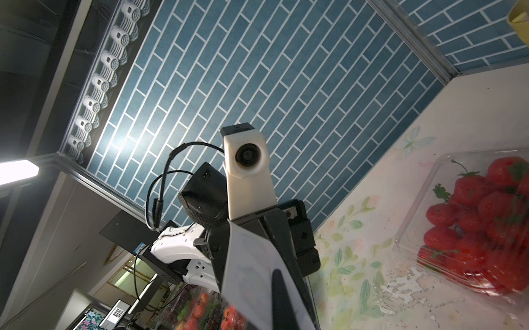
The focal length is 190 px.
Please say distance from gripper finger tip until the strawberry box @ 481,226. No need to be exact.
Answer: 337 mm
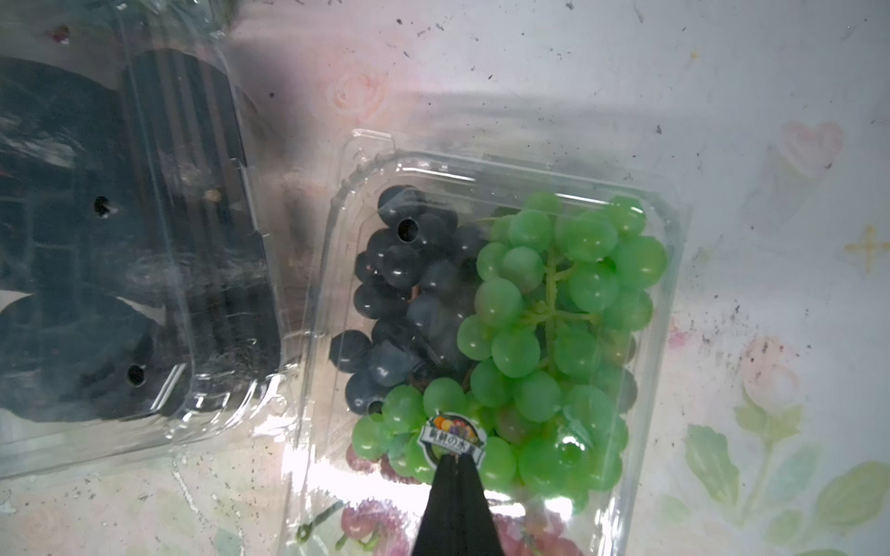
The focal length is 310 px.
Please say distance from gripper finger tip until the sticker @ 454,435. No need to be exact.
Answer: 18 mm
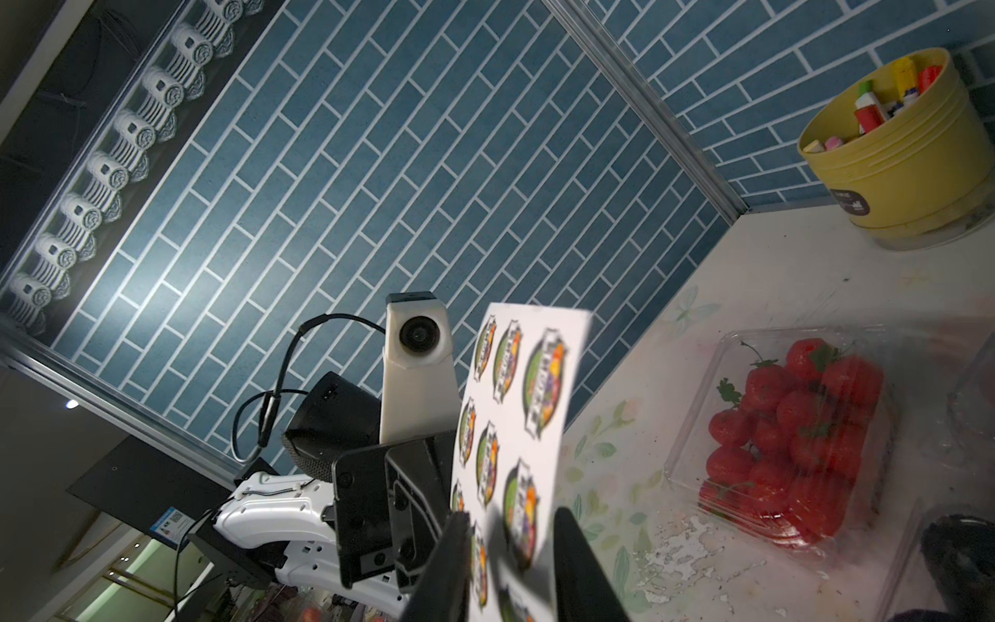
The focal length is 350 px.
Please say distance from gripper finger tip until the strawberry box @ 797,431. No need to be exact.
Answer: 344 mm
